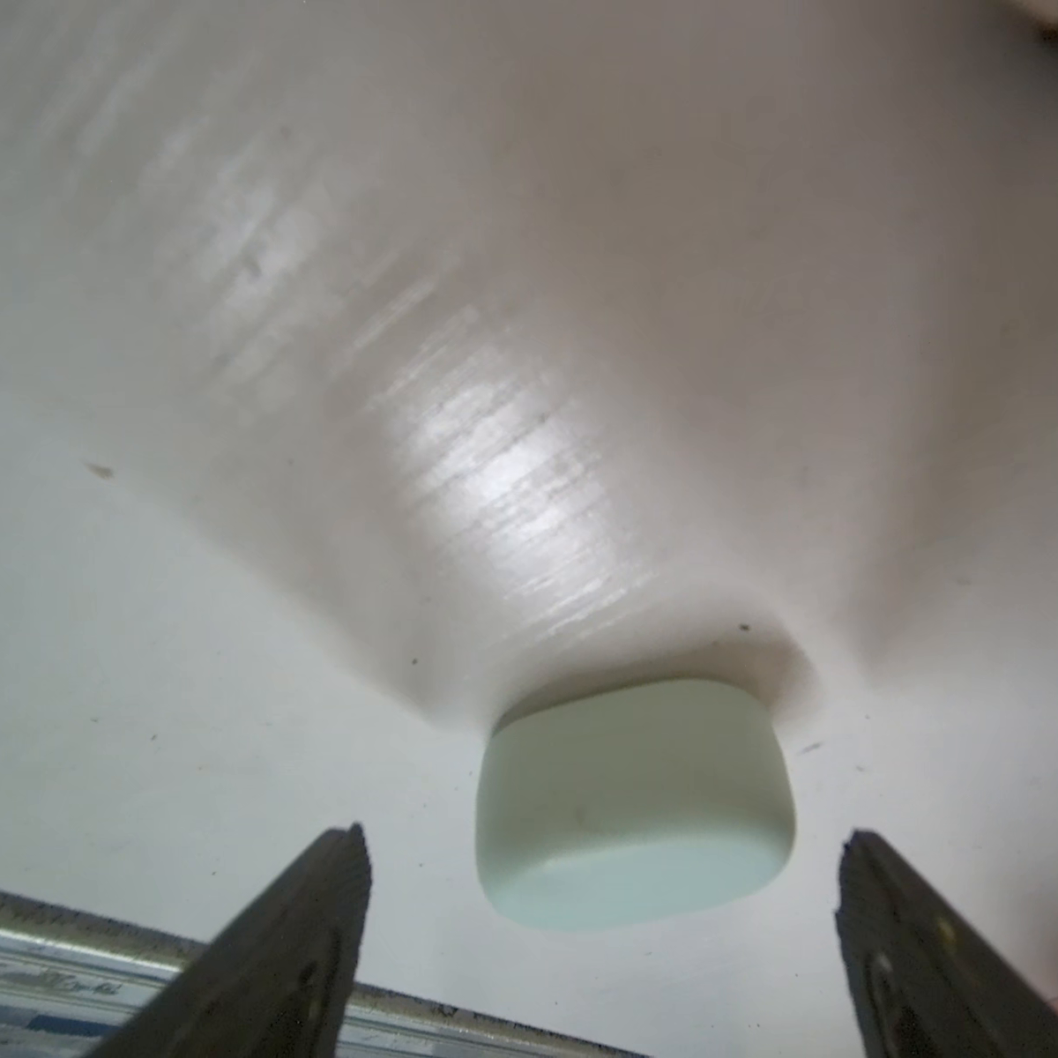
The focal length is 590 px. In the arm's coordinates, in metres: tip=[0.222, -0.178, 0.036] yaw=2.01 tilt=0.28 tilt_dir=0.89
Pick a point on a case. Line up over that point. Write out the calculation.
Case: pixel (634, 805)
Where the gripper would land: (602, 861)
Error right in the picture ≈ 0.006 m
Error up in the picture ≈ 0.007 m
Picture right, in the arm's axes = (cos(yaw), sin(yaw)) = (cos(2.01), sin(2.01)) = (-0.425, 0.905)
Picture up, in the arm's axes = (-sin(yaw), cos(yaw)) = (-0.905, -0.425)
Move = error right × picture right + error up × picture up = 0.006 × (-0.425, 0.905) + 0.007 × (-0.905, -0.425) = (-0.009, 0.002) m
New position = tip + move = (0.222, -0.178) + (-0.009, 0.002) = (0.213, -0.176) m
Distance to move = √((-0.009)² + 0.002²) = 0.009 m
Lined up to begin with (within 0.02 m)? 0.009 < 0.02, so yes
